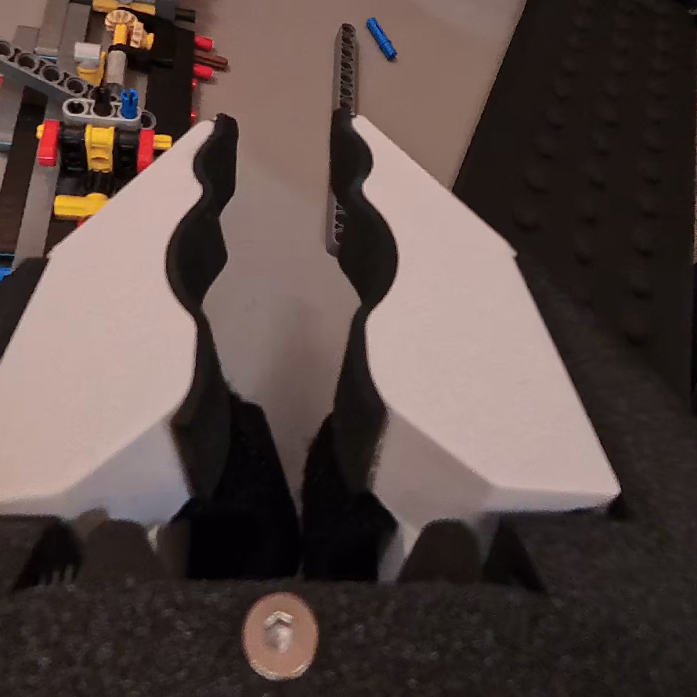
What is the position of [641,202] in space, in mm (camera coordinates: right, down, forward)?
(120, -63, 267)

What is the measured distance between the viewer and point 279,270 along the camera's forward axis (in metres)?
0.213

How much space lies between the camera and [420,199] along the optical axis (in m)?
0.106

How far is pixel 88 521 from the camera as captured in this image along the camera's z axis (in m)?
0.067

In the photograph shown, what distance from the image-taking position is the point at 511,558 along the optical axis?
0.233 feet

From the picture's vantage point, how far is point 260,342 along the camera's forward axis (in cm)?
20.1

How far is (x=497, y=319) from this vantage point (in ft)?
0.291

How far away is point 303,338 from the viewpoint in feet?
0.682

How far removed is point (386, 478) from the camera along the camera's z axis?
0.256 feet

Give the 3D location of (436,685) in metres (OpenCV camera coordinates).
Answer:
(0.006, 0.024, 0.055)

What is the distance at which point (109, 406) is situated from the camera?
0.074 metres
